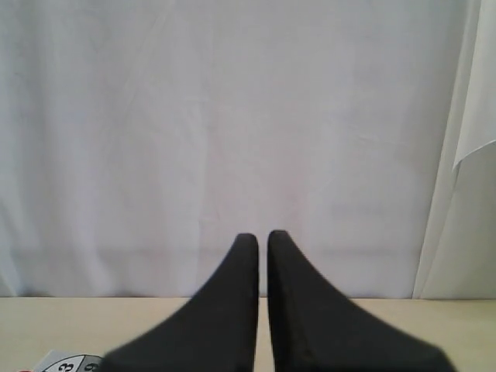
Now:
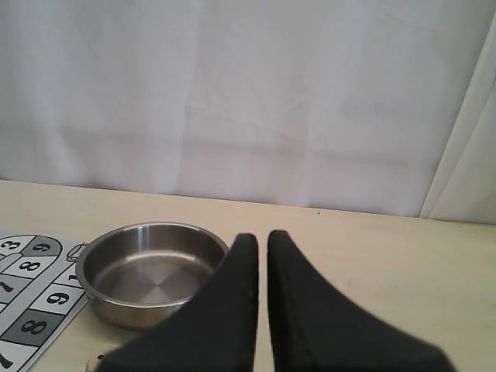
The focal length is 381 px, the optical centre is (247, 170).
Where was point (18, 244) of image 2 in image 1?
[72, 366]
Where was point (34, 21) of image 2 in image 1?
[73, 169]
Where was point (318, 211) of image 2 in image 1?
hidden
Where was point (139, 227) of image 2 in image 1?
hidden
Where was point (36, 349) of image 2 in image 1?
out of view
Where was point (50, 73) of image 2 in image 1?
[87, 206]
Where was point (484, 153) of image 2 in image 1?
[459, 239]
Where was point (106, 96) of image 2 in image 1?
[133, 220]
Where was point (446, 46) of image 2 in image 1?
[409, 158]
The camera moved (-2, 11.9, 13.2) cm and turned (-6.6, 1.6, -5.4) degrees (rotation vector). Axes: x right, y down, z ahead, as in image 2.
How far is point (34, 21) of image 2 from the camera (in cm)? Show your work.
Match in image 1: (73, 169)
Lens distortion: small
Without the rotation = (73, 169) rotated by (6.6, -1.6, 5.4) degrees = (61, 107)
Disparity in y = 107 - 21 = 86 px
Pixels from centre = 107 - 170 = -63 px
Depth = (focal length × move down - pixels from centre × move ahead) / disparity = (381 × 11.9 - (-63) × 13.2) / 86 = (4533.9 - (-831.6)) / 86 = 5365.5 / 86 = 62.4 cm
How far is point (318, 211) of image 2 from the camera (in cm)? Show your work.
Match in image 1: hidden, so can't triangulate
Depth ≈ 72.4 cm
